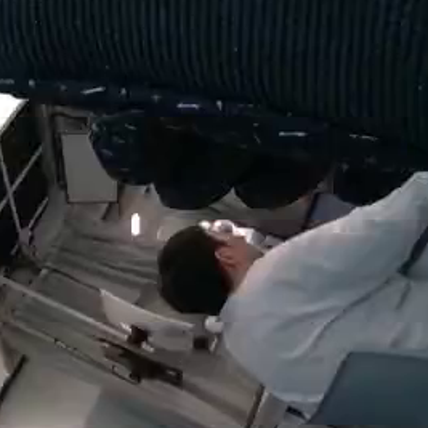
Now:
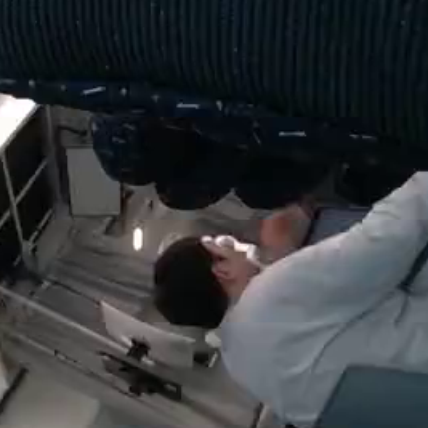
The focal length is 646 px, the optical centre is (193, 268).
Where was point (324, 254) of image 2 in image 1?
[323, 238]
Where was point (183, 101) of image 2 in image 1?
on the gripper
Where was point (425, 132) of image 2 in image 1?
on the gripper
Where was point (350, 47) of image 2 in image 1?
on the gripper
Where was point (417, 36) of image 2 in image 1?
on the gripper
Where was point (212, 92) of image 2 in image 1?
on the gripper
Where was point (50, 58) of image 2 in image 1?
on the gripper
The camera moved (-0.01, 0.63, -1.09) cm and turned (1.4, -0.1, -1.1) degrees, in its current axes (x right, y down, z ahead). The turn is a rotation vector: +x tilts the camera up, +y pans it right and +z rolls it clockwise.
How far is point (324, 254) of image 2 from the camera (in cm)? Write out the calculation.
In image 1: (323, 238)
Lens distortion: small
Corrected for the turn = (323, 238) rotated by (-1.4, 0.1, 1.1) degrees = (324, 256)
Parallax in y = 256 - 254 = 2 px, too small to triangulate
Depth ≈ 101.5 cm
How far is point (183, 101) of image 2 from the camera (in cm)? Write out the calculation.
In image 1: it moves with the camera, so can't triangulate
Depth ≈ 7.6 cm
